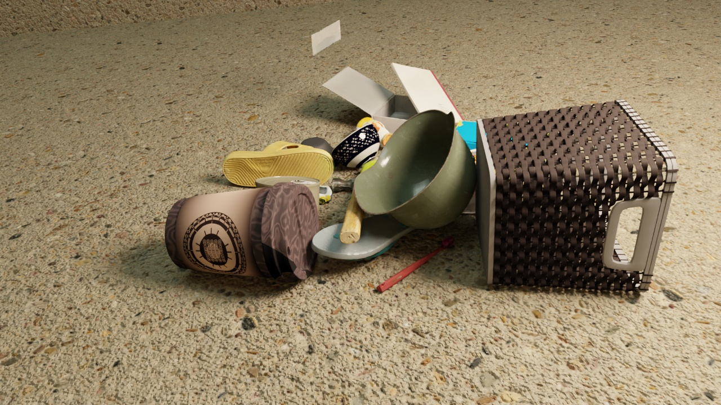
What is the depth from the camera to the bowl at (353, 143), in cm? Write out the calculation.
Opposite edges: (335, 162), (377, 130)
True size parallel to the image plane ≈ 12.5 cm
Apparent size = √((377 − 335)² + (162 − 130)²) = 53 px
Focal length ≈ 520 px
Distance = focal length × true size / apparent size = 520 × 12.5 / 53 = 122.6 cm
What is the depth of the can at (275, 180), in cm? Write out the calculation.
Opposite edges: (256, 179), (319, 202)
True size parallel to the image plane ≈ 13.3 cm
Apparent size = √((319 − 256)² + (202 − 179)²) = 67 px
Distance = focal length × true size / apparent size = 520 × 13.3 / 67 = 103.2 cm
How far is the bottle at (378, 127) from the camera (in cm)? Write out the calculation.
Opposite edges: (360, 119), (388, 139)
True size parallel to the image plane ≈ 8.7 cm
Apparent size = √((388 − 360)² + (139 − 119)²) = 34 px
Distance = focal length × true size / apparent size = 520 × 8.7 / 34 = 133.1 cm
